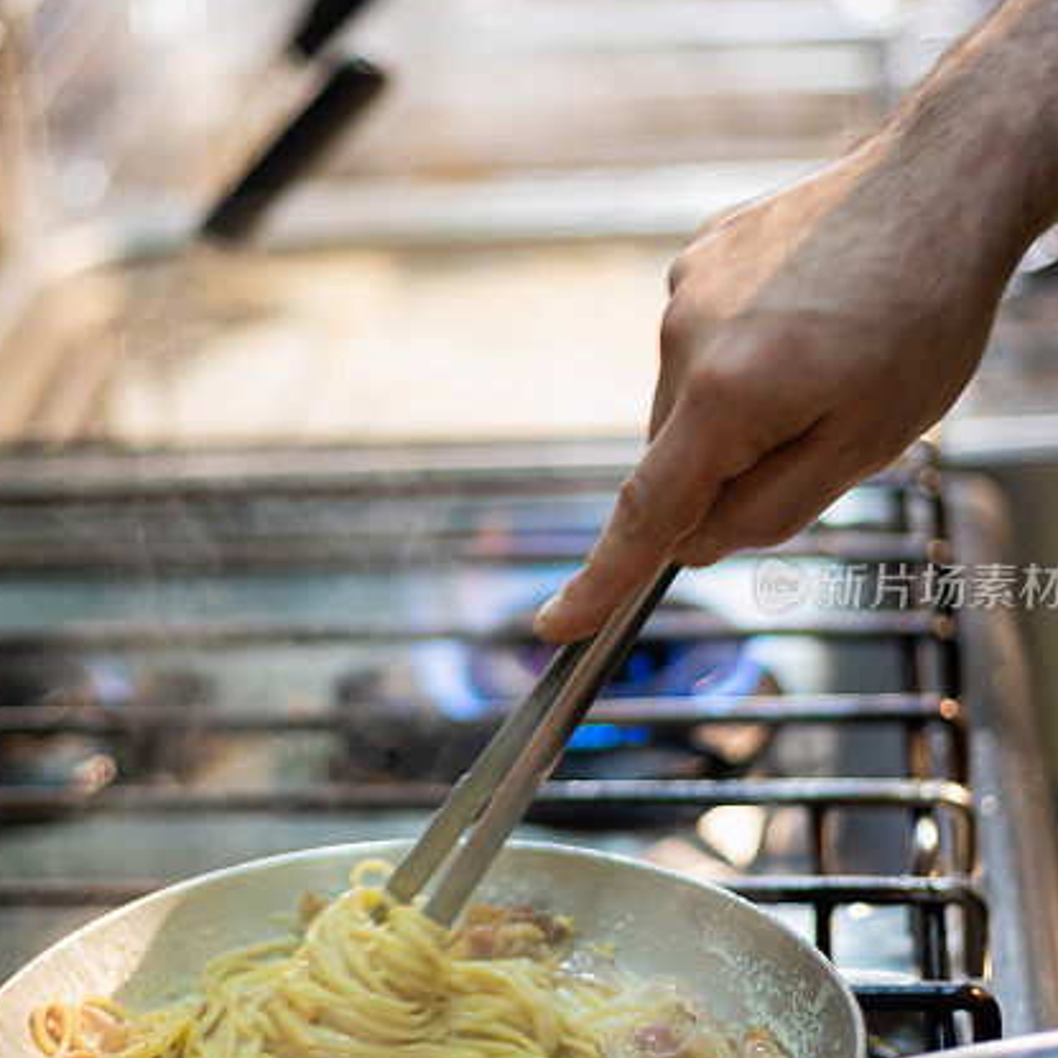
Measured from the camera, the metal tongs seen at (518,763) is 90.8 centimeters away.
